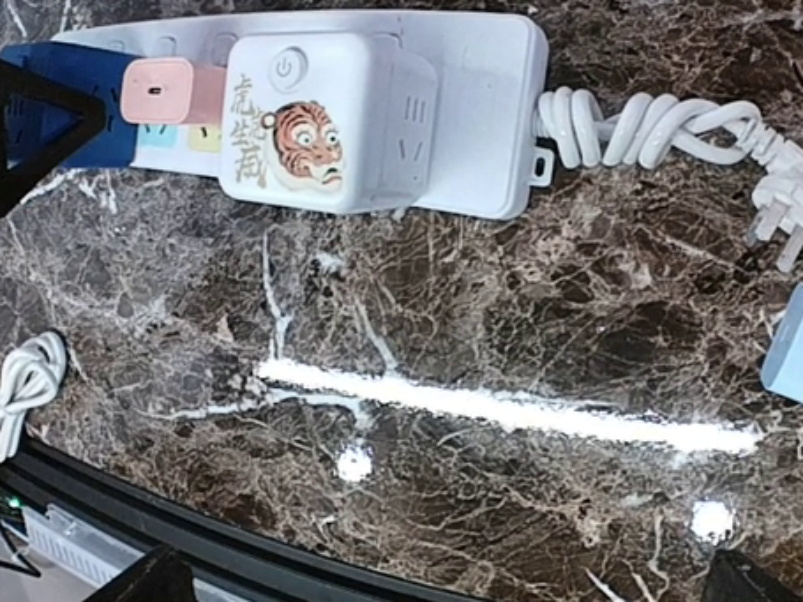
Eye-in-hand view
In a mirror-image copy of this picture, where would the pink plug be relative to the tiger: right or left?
Right
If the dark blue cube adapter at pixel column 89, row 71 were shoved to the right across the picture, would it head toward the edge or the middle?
The middle
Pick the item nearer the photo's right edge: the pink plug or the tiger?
The tiger
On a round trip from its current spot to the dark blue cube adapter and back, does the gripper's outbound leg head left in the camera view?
Yes
